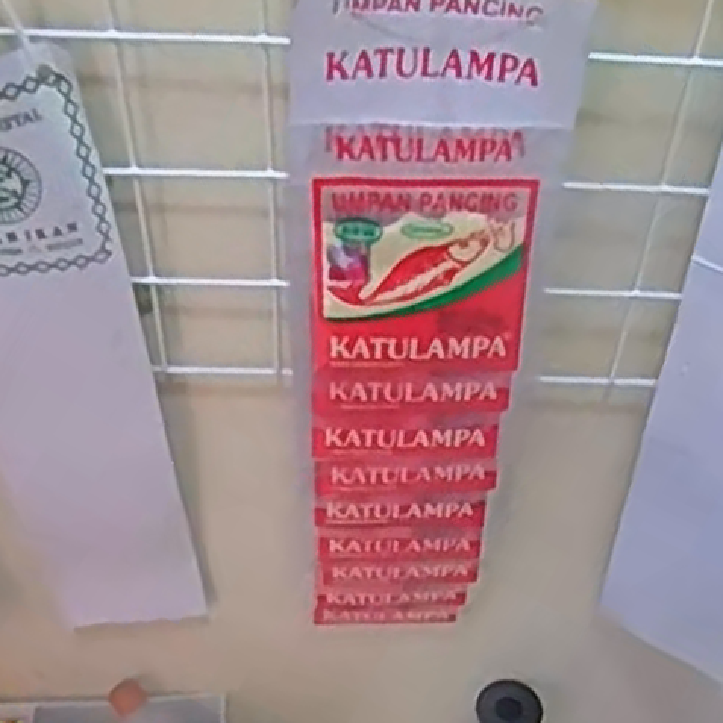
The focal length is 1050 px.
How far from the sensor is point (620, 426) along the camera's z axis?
0.598 meters

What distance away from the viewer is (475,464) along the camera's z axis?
573 millimetres

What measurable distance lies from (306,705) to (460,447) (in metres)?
0.332

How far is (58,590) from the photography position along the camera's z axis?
2.224 ft

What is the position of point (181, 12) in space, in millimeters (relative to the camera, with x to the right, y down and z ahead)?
(-71, -138, 447)

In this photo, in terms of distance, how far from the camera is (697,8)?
435 mm

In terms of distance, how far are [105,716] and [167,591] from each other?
14.5 cm

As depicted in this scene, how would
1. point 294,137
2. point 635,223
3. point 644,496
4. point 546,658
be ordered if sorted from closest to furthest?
point 294,137, point 635,223, point 644,496, point 546,658

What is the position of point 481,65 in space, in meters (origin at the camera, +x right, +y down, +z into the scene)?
(0.049, -0.119, 0.444)

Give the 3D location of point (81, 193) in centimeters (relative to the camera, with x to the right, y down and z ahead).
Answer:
(-12.1, -7.1, 47.7)

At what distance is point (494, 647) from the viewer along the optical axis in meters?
0.756

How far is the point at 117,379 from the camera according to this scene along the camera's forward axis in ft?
1.778

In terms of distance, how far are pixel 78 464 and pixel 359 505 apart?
16.1 centimetres

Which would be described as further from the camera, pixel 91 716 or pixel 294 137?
pixel 91 716

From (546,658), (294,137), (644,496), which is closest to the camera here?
(294,137)

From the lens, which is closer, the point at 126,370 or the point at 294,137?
the point at 294,137

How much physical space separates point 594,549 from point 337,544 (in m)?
0.175

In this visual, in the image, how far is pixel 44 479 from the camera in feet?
2.003

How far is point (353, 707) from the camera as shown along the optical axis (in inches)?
31.52

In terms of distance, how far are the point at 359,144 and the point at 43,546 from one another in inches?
13.42

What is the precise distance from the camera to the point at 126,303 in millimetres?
514

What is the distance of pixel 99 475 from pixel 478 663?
0.328m

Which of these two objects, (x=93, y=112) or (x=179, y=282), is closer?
(x=93, y=112)
